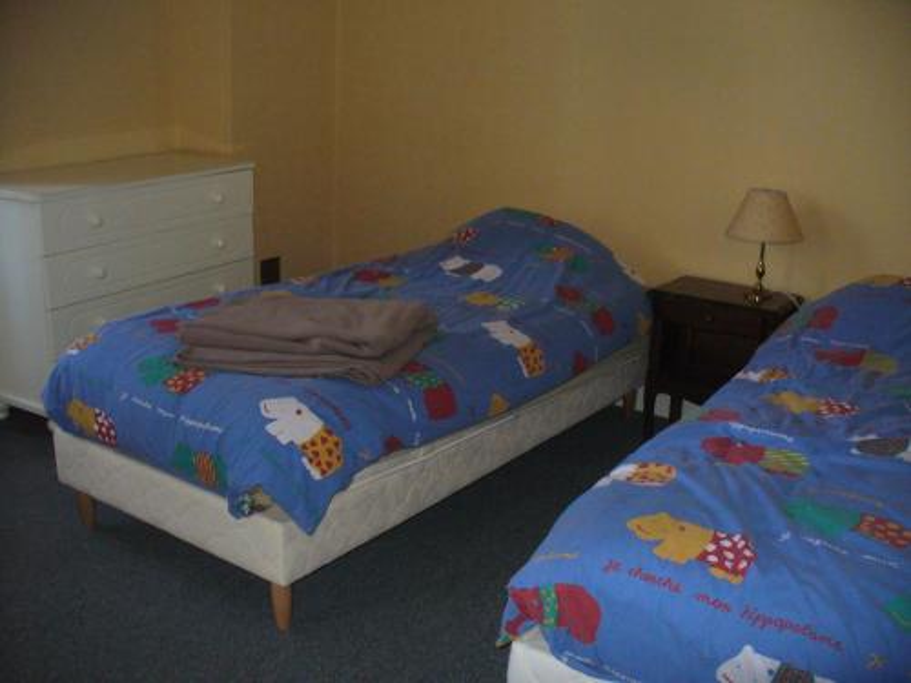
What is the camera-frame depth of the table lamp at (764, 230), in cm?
336.7
